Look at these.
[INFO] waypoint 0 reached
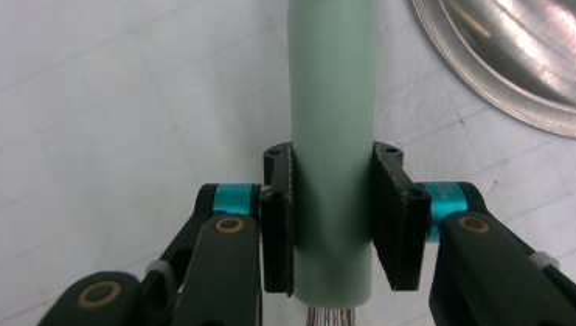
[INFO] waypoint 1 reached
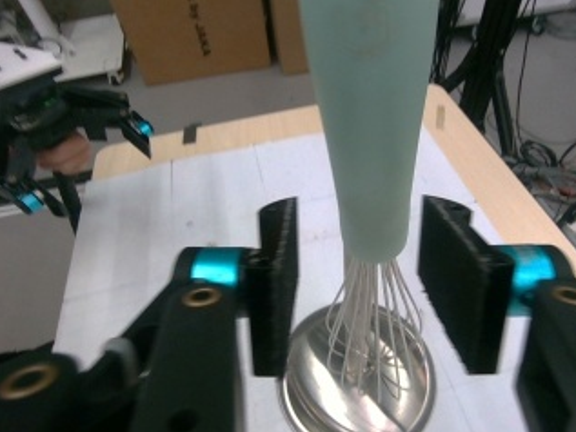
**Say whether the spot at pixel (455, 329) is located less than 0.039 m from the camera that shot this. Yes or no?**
no

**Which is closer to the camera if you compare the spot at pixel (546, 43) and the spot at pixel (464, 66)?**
spot at pixel (464, 66)

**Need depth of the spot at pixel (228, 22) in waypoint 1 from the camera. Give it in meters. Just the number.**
1.852

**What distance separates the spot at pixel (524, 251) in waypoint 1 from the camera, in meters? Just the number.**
0.078

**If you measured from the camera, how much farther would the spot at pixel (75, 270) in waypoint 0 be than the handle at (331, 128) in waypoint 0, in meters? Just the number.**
0.052

